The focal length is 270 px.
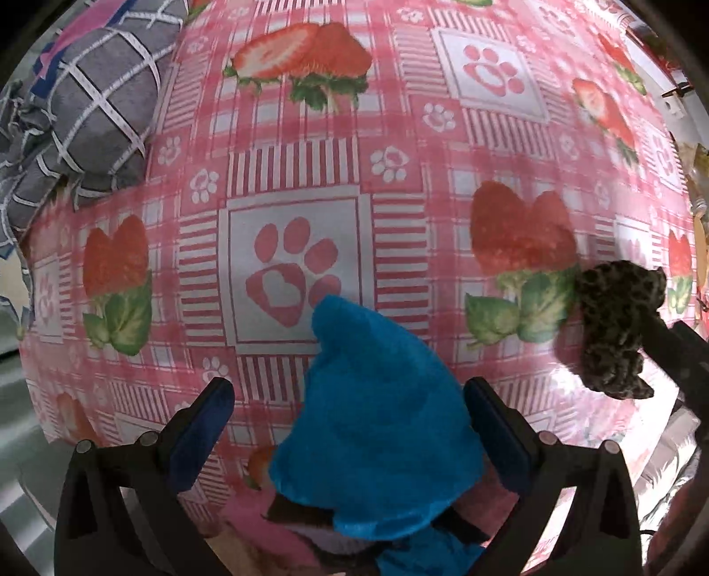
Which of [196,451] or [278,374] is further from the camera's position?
[278,374]

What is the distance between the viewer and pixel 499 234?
0.384ft

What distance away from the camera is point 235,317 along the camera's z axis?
0.124m

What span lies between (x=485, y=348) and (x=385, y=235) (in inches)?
2.94

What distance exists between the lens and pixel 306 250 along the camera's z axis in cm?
12.0

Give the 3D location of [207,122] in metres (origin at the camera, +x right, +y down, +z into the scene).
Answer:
(-0.078, -0.099, 0.112)

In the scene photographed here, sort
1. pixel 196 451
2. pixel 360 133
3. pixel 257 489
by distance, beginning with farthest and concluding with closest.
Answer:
1. pixel 257 489
2. pixel 360 133
3. pixel 196 451

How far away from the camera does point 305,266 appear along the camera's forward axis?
12.1 centimetres

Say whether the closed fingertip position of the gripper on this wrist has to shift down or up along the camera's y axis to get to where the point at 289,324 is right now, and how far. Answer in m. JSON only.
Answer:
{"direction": "up", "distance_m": 0.024}

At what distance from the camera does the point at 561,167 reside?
0.111m

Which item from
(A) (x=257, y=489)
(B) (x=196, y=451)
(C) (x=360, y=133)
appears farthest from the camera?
(A) (x=257, y=489)

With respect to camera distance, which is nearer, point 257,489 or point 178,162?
point 178,162

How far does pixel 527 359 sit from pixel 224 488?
0.669 feet

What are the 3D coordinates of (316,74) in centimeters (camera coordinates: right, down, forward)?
(-1.8, -12.3, 10.9)

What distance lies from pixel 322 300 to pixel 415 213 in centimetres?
5.8

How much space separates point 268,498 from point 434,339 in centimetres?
14.0

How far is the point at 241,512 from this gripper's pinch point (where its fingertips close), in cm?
13.1

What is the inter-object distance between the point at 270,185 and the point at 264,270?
41 millimetres

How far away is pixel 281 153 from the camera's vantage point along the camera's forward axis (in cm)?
11.5

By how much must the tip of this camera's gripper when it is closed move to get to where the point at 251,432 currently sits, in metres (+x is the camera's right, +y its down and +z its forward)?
(-0.053, 0.037, 0.001)

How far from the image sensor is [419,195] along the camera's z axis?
4.57 inches

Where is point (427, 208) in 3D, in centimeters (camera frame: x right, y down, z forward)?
(3.6, -4.2, 11.7)

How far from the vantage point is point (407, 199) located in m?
0.116

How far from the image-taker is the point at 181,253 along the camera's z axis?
0.395 ft

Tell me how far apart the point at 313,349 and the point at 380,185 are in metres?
0.081

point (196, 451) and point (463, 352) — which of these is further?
point (463, 352)

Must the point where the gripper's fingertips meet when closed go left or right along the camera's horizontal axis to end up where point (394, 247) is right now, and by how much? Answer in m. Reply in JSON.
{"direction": "right", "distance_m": 0.021}
